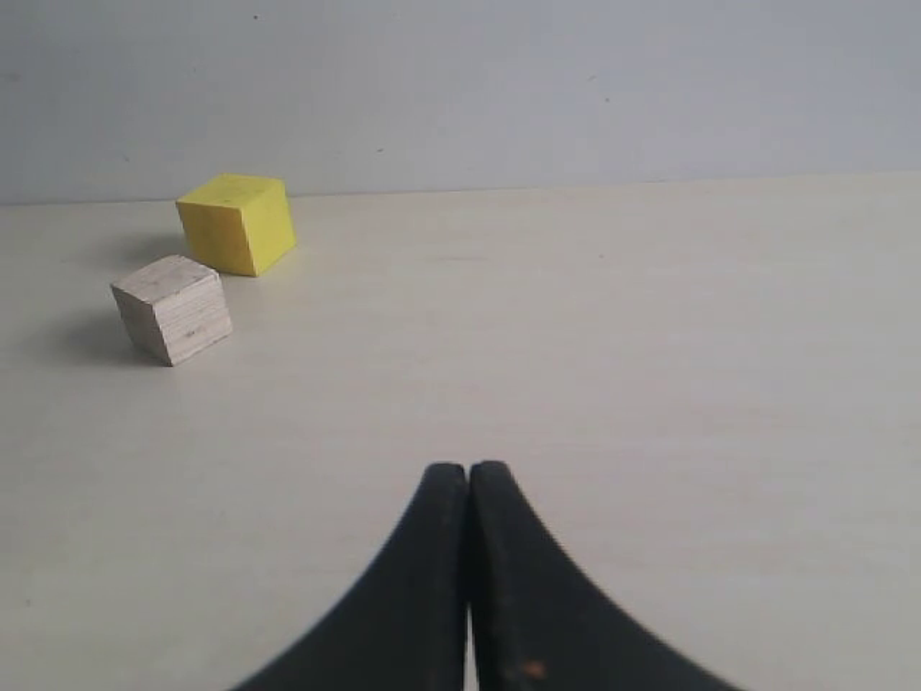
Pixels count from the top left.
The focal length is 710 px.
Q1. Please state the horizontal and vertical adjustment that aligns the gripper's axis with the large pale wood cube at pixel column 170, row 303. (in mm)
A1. left 181 mm and down 77 mm

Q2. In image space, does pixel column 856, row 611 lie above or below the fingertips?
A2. below

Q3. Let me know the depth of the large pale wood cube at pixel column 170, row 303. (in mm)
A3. 456 mm

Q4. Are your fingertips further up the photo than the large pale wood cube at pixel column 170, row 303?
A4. no

